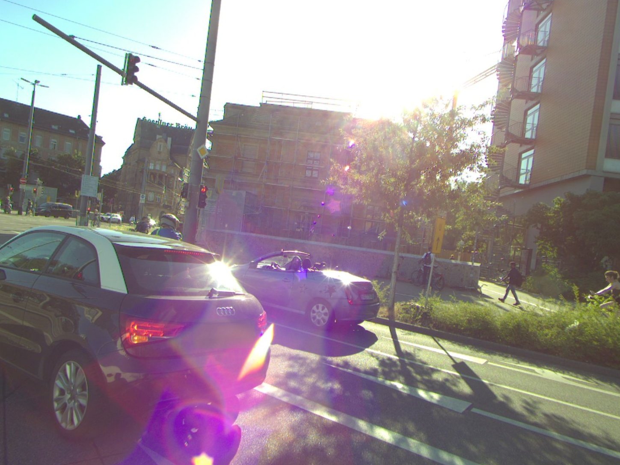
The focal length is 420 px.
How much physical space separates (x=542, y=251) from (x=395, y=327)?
20515mm

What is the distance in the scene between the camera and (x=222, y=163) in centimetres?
4050

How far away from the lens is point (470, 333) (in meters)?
9.52

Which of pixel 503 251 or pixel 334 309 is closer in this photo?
pixel 334 309

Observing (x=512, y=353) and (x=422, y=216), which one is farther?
(x=422, y=216)

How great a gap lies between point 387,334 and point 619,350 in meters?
4.27

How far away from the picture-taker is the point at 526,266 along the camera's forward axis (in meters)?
27.8

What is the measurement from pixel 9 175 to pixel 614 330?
293 ft

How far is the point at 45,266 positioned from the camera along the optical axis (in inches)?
133

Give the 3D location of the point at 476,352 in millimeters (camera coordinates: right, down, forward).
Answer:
(3277, 2272, 8297)

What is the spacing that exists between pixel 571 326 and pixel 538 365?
5.71 ft

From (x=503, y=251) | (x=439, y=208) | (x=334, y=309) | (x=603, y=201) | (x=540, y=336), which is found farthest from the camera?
(x=503, y=251)

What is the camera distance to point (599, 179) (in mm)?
26903

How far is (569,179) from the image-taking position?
28785 mm

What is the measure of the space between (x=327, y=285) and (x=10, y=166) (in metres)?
82.6

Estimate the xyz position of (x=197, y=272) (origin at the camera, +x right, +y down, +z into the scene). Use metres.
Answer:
(-0.96, 0.33, 3.59)

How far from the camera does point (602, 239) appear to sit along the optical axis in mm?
22696

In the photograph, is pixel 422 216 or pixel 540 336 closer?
pixel 540 336

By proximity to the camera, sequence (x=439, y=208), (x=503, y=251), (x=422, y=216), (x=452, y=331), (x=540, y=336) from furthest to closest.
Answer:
(x=503, y=251) → (x=422, y=216) → (x=439, y=208) → (x=452, y=331) → (x=540, y=336)

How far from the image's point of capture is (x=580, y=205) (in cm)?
2600

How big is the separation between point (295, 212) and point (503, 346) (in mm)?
31166

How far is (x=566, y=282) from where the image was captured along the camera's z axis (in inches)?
933

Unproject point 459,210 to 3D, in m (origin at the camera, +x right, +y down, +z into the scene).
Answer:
(3.48, -0.50, 9.91)
